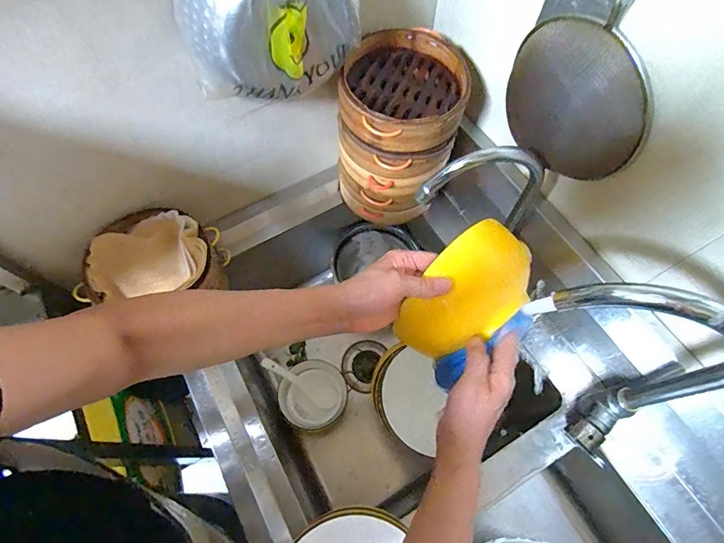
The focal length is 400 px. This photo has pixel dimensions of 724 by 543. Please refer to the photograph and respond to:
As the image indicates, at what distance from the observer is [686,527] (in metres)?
0.541

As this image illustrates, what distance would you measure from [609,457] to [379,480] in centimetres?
41.2

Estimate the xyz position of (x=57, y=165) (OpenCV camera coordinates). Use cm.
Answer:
(-38.7, -13.4, 50.7)

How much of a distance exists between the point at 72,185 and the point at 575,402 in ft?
2.571

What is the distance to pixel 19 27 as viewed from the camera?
1.257 feet

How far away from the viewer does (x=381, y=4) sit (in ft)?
1.853

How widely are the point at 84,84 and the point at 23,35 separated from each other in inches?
2.59

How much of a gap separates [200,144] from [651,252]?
2.045 ft

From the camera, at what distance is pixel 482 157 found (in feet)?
1.458

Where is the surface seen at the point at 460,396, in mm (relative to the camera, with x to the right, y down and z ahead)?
(97, 123, 391)

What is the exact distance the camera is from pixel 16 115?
44.0 cm

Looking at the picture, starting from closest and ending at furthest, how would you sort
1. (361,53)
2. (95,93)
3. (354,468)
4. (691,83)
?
(691,83) < (95,93) < (361,53) < (354,468)

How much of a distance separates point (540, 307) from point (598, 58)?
25.9 centimetres

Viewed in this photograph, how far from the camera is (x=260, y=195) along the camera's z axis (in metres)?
0.742

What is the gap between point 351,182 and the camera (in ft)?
2.189

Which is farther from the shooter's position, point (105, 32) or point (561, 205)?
point (561, 205)

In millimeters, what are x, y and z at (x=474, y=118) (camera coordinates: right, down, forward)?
(186, -253, 662)

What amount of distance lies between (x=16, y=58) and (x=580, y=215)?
2.241 feet

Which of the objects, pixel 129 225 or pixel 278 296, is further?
pixel 129 225

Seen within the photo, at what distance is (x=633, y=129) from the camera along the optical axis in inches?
16.33

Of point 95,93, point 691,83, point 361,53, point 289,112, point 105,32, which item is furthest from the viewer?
point 289,112

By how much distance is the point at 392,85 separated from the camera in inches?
22.20
